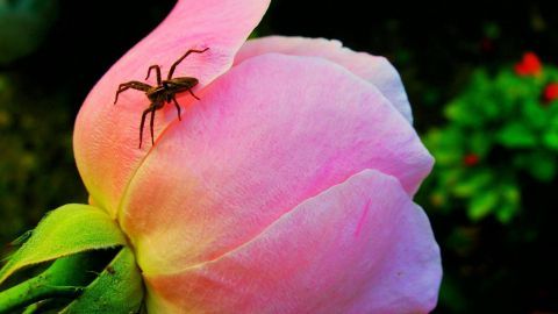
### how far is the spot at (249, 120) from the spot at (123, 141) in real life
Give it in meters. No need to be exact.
approx. 0.02m

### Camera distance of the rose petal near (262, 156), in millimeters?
approx. 211mm

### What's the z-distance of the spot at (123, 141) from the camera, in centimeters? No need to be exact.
approx. 22cm

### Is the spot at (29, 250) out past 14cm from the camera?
yes

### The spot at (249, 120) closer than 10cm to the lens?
no

